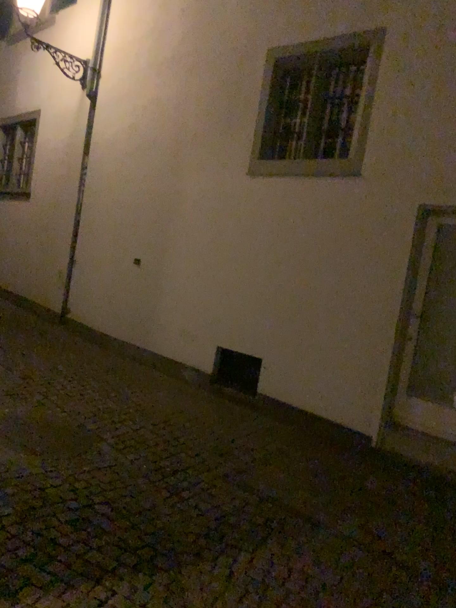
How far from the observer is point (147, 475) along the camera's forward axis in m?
3.50

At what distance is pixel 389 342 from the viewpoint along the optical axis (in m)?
4.30

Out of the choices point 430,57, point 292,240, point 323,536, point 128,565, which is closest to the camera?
point 128,565

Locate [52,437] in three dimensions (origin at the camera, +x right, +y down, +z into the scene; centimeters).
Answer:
(-133, 106, 383)

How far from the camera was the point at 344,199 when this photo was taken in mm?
4566

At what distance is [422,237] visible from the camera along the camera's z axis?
418 cm

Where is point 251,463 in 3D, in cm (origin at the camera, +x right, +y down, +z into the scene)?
(19, 127, 386)

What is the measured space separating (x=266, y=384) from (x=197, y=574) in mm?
2602

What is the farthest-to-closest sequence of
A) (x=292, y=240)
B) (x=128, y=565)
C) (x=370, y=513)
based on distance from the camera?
(x=292, y=240)
(x=370, y=513)
(x=128, y=565)

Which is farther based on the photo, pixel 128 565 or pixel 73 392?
pixel 73 392

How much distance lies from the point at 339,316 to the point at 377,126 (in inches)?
66.6

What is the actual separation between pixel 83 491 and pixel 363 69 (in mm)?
4182

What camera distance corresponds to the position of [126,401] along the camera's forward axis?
4.88m

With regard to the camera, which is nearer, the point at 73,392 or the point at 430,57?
the point at 430,57

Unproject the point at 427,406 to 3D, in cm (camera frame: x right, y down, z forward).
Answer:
(169, 92, 425)

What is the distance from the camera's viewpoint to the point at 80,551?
254 centimetres

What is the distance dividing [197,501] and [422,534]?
1.42 m

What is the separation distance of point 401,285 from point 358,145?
130 centimetres

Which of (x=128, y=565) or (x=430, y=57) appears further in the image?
(x=430, y=57)

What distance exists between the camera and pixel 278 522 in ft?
10.2

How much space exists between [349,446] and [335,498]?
0.90m

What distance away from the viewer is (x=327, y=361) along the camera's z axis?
4.57 metres

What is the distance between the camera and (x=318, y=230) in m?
4.71
